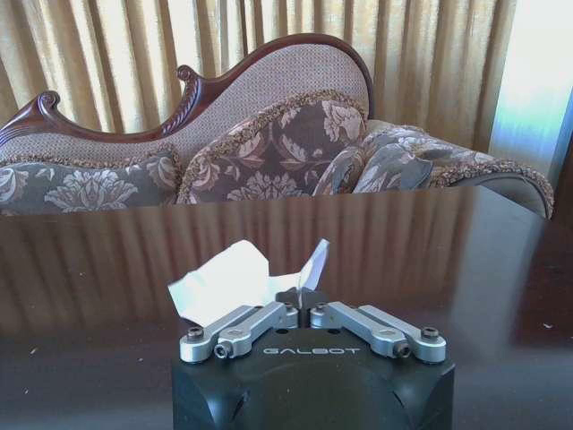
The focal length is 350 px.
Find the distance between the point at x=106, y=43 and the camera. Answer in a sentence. From the lens, the point at x=106, y=43 is about 1.83 m away.
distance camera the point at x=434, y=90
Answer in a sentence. The distance from the camera to the point at x=434, y=90 is 2.16 m.
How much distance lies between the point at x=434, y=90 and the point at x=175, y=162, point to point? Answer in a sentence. Between the point at x=434, y=90 and the point at x=175, y=162, the distance is 1.67 m.
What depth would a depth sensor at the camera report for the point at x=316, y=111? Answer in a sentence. The depth at the point at x=316, y=111 is 1.29 m.
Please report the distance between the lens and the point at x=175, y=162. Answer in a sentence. The camera is separated from the point at x=175, y=162 by 1.38 m.
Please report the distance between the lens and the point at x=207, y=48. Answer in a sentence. The distance from the camera to the point at x=207, y=48 is 1.89 m.
